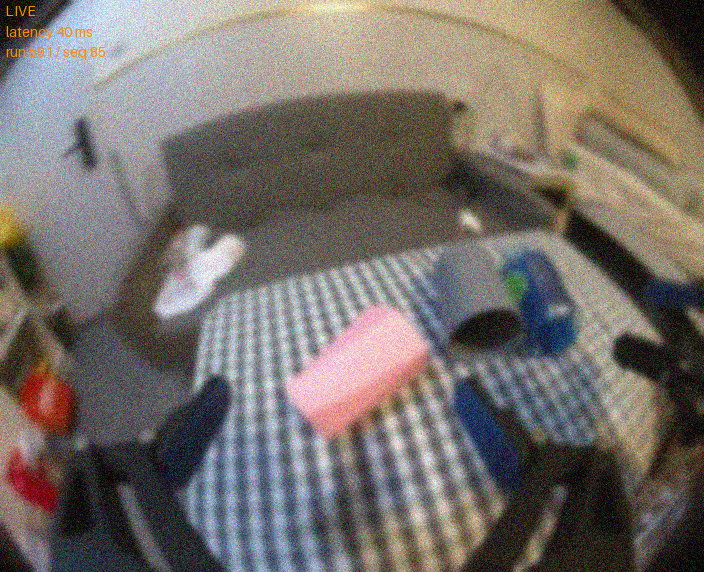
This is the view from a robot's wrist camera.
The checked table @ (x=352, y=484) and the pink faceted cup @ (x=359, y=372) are eight centimetres apart.
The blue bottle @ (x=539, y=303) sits nineteen centimetres from the camera.
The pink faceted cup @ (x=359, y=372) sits seventeen centimetres from the camera.
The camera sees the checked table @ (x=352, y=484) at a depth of sixteen centimetres.
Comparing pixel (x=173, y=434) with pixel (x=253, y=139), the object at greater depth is pixel (x=253, y=139).
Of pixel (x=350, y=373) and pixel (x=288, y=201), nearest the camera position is pixel (x=350, y=373).
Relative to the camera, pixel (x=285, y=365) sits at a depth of twenty-four centimetres.
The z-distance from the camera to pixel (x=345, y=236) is eighty-one centimetres.
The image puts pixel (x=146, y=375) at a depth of eighty-six centimetres.
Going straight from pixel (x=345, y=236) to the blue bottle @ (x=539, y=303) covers sixty-seven centimetres.
